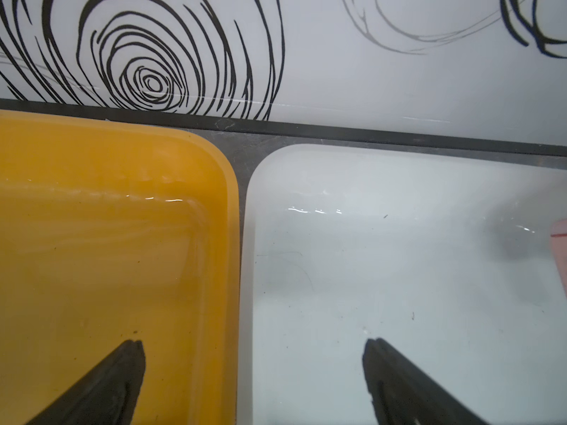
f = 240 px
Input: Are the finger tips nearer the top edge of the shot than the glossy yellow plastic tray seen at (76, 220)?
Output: No.
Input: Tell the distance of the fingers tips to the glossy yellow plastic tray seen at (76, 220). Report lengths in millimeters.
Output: Close to 196 mm.
